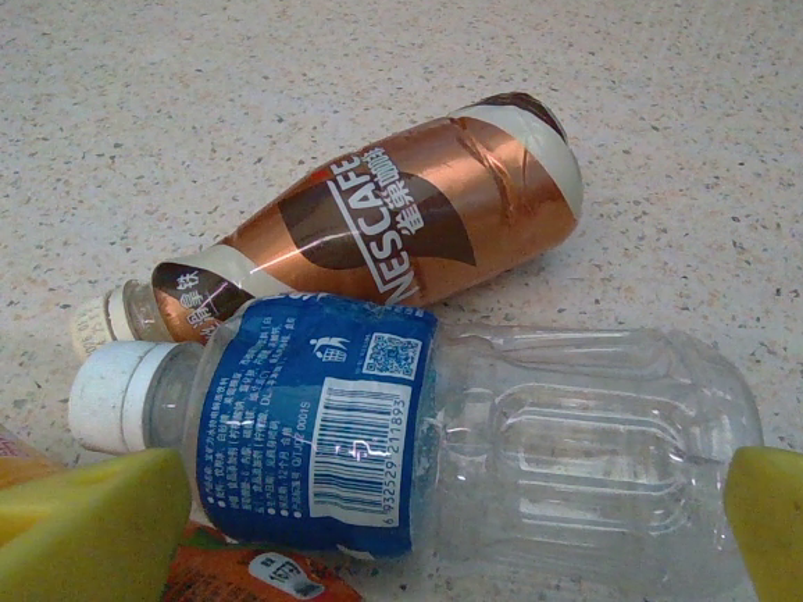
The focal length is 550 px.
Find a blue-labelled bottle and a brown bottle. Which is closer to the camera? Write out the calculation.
Blue-labelled bottle: pixel (363, 428), depth ≈ 11.1 cm
Brown bottle: pixel (411, 218), depth ≈ 16.2 cm
Compare the depths: 11.1 < 16.2
Answer: blue-labelled bottle
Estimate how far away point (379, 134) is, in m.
0.268
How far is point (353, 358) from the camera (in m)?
0.120
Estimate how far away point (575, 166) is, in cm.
17.3
